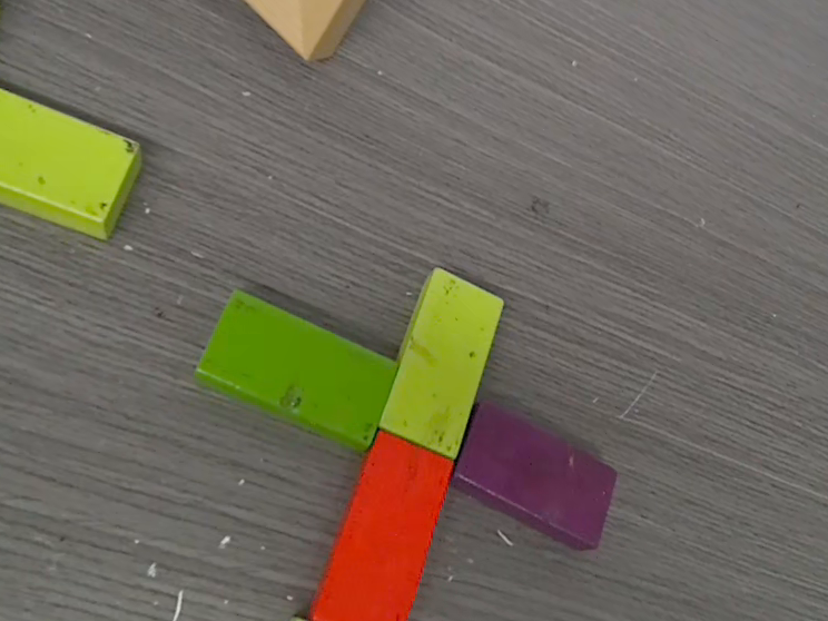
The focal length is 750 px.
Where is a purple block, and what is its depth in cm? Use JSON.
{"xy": [552, 486], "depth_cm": 26.6}
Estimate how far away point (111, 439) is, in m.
0.230
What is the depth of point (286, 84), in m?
0.289
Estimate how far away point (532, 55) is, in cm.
34.0
